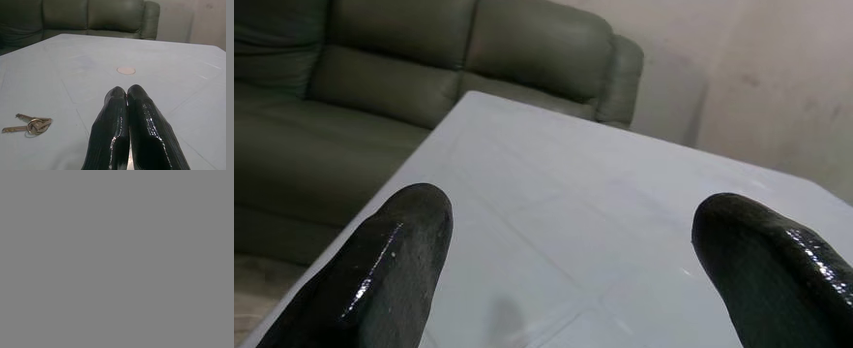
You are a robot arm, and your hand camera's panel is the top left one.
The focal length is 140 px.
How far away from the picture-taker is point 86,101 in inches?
9.80

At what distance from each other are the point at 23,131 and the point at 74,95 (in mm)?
99

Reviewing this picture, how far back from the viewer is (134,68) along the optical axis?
38.3 cm

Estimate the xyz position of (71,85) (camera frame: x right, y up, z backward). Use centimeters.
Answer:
(-8.5, -0.5, -29.2)

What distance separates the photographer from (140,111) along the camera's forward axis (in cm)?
6.7

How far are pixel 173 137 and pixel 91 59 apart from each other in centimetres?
39.2

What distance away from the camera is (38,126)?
18.9cm

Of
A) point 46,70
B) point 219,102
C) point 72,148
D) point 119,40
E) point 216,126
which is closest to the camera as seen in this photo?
point 72,148

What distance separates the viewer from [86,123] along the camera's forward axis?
0.677 feet

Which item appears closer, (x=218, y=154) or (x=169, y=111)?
(x=218, y=154)

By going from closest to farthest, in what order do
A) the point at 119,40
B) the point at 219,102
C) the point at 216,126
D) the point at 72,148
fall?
the point at 72,148 → the point at 216,126 → the point at 219,102 → the point at 119,40

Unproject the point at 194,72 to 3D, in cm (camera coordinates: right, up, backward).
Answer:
(22.4, 2.9, -39.2)

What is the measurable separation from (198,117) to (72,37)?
2.352 ft

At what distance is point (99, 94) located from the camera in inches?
10.63

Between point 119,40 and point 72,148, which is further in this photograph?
point 119,40

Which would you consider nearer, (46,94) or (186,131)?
(186,131)

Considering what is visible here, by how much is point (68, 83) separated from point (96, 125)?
25.2 cm

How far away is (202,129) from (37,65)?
382 mm

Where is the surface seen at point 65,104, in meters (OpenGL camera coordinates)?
(-0.080, -0.036, -0.239)

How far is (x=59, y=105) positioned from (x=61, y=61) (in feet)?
0.662

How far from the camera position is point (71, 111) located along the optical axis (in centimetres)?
22.5

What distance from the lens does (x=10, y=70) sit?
339 mm

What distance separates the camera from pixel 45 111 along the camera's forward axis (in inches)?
8.73
